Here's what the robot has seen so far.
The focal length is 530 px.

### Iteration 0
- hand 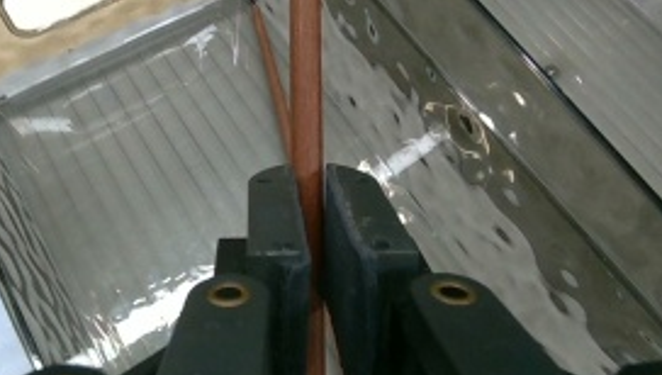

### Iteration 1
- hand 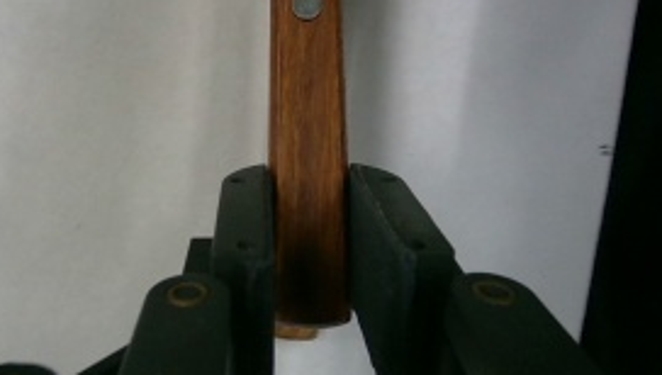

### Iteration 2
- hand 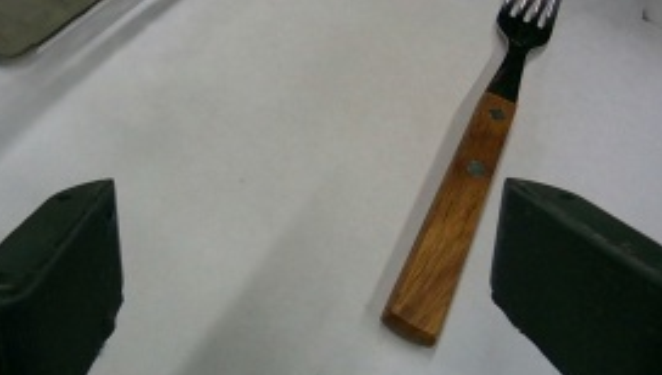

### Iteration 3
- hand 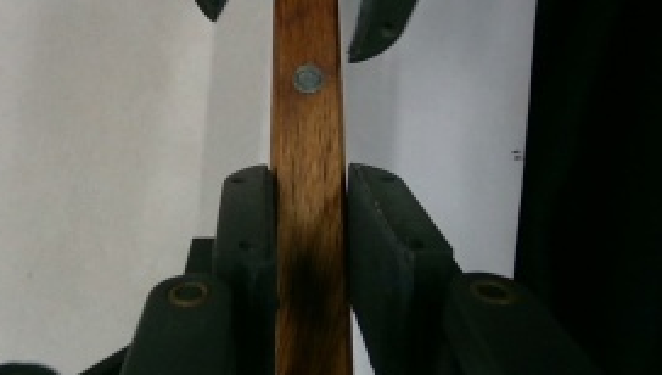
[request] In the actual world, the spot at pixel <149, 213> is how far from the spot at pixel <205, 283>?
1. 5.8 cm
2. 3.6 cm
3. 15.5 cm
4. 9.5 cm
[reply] 4
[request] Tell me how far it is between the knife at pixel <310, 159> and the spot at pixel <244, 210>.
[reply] 1.4 cm
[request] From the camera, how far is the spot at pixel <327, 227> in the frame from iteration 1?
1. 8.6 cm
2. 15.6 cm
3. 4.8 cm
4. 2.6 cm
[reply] 1
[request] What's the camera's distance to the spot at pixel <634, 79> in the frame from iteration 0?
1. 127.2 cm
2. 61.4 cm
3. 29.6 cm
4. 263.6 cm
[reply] 3
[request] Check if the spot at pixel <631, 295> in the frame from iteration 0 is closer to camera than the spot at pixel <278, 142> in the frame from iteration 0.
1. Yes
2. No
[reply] 1
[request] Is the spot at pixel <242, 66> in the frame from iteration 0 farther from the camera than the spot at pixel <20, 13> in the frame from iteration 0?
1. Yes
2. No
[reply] 1
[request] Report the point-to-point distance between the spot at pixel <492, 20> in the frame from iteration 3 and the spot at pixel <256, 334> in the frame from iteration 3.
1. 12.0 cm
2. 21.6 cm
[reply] 1
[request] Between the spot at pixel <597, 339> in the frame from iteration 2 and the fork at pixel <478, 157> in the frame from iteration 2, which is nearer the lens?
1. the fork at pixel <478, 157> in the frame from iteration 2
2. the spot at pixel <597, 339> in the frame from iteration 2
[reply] 2
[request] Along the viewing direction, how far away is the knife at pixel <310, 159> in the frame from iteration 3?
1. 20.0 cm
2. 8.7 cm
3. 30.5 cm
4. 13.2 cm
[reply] 2
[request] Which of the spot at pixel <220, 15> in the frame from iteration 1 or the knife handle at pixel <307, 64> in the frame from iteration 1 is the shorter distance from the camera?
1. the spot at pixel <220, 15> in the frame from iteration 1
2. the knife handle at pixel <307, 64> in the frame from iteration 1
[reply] 2
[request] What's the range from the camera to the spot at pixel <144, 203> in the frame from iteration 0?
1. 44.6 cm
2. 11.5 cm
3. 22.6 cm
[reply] 3
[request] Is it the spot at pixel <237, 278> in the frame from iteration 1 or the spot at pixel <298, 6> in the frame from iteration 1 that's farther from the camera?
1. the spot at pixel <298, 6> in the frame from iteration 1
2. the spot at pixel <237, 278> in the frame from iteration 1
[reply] 1
